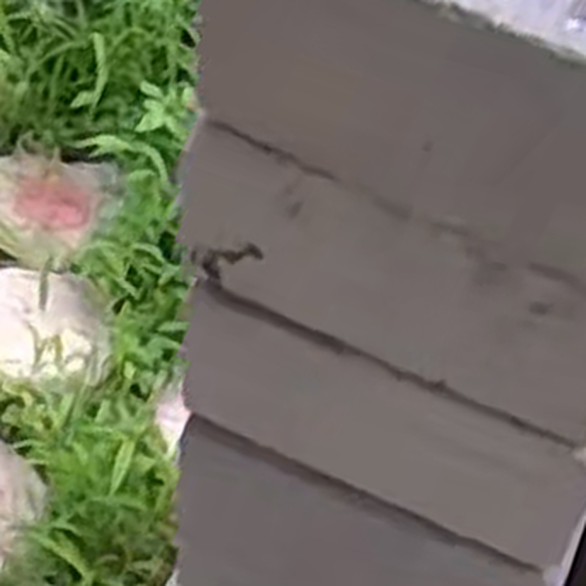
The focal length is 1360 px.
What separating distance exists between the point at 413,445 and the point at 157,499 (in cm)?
75.5

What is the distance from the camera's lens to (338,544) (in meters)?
0.699

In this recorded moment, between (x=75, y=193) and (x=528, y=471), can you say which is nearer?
(x=528, y=471)

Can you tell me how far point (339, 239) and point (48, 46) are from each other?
1.179m

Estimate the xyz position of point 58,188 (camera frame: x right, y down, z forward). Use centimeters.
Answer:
(-28.5, -12.7, 164.0)

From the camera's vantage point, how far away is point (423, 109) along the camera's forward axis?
19.26 inches

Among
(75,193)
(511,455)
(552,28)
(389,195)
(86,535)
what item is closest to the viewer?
(552,28)

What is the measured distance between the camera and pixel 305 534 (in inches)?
27.73

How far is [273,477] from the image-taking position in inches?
26.99

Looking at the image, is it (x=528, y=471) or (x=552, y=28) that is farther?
(x=528, y=471)

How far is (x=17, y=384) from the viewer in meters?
1.395

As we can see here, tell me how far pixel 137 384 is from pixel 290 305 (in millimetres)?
878

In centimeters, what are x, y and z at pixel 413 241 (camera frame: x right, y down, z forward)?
(4.7, -2.0, 53.8)

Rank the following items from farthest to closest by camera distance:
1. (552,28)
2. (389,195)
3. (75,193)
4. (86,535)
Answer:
1. (75,193)
2. (86,535)
3. (389,195)
4. (552,28)

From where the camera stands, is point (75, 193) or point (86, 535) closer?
point (86, 535)

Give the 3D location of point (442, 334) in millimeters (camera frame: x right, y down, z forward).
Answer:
(61, 17, 568)

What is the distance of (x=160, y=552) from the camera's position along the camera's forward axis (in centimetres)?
132.3

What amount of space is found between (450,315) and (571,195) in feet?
0.310

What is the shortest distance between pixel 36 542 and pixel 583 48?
0.944 m

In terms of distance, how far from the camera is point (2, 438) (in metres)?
1.362

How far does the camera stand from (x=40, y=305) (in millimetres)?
1507

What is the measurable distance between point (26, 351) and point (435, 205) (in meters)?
0.993

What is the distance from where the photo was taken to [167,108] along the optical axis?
1559mm
